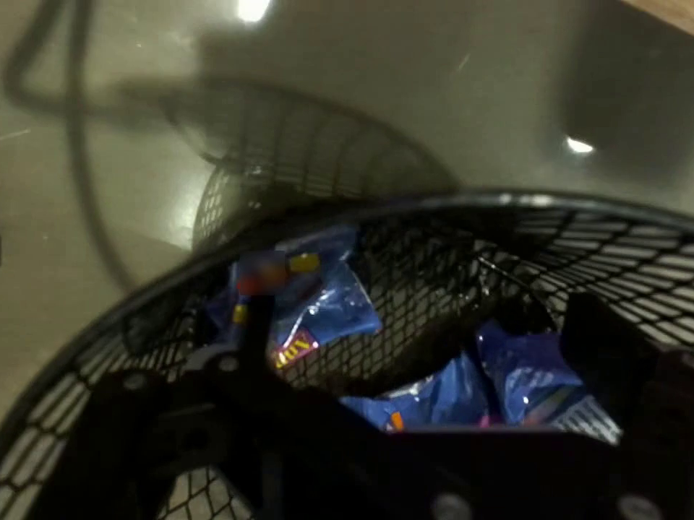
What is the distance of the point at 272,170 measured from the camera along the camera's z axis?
0.593 feet

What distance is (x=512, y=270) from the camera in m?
0.20

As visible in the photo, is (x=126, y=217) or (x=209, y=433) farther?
(x=126, y=217)

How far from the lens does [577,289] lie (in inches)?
8.26

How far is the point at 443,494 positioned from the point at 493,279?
14.2cm

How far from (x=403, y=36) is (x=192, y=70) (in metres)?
0.07

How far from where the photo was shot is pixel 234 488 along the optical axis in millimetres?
110

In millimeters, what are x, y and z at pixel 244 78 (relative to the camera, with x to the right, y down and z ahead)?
(-33, -59, 170)

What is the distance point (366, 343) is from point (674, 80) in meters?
0.14

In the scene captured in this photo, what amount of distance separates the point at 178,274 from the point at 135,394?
89 mm

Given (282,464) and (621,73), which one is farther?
(621,73)

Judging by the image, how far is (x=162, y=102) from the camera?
0.558ft

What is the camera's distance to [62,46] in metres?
0.16

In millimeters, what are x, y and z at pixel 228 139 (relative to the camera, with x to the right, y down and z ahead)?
(-40, -40, 176)

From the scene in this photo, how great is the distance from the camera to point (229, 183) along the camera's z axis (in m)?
0.18

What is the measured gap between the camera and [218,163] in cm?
17.8
